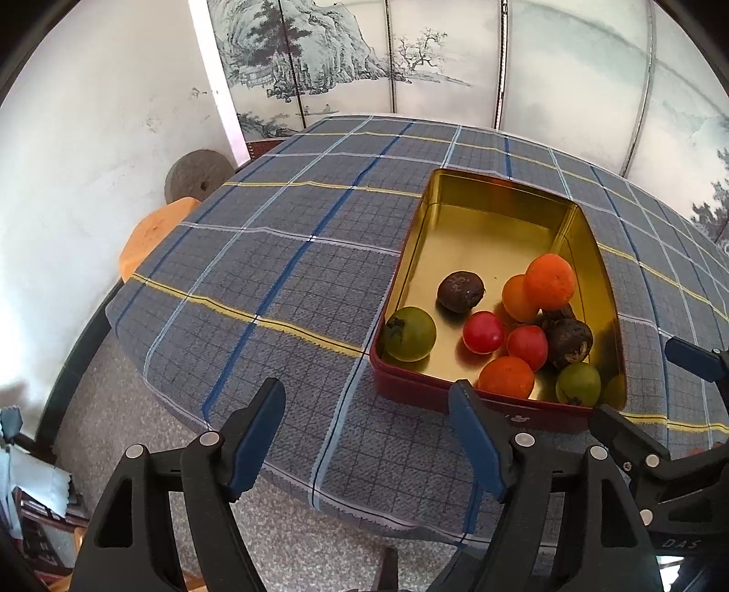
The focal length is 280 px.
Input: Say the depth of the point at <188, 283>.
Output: 273 mm
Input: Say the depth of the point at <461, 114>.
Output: 786 mm
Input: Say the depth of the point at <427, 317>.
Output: 184 mm
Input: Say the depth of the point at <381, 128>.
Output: 492 mm
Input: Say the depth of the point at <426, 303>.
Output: 228 mm
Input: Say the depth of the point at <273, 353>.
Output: 212 mm
